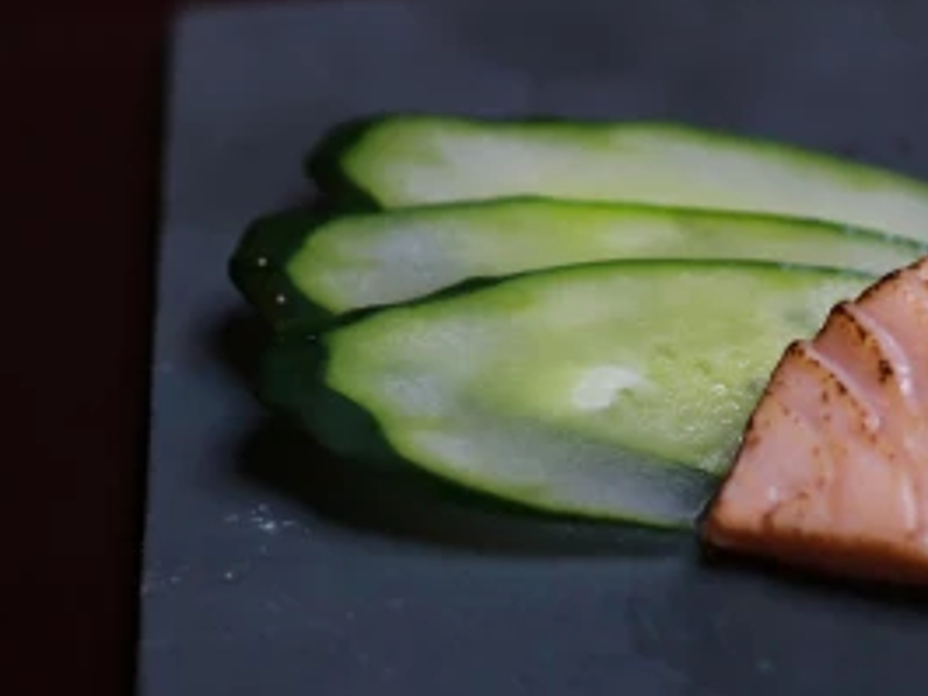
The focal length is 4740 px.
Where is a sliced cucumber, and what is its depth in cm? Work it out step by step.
Pixel: (520, 243)
Edges: (232, 264), (919, 243)
Size in the image = √((919 - 232)² + (264 - 243)²) = 687 px
True size ≈ 6.9 cm
Depth = focal length × true size / size in the image = 4740 × 6.9 / 687 = 47.6 cm
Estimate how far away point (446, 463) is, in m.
0.459
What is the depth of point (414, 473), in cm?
46.0
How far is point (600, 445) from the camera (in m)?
0.461
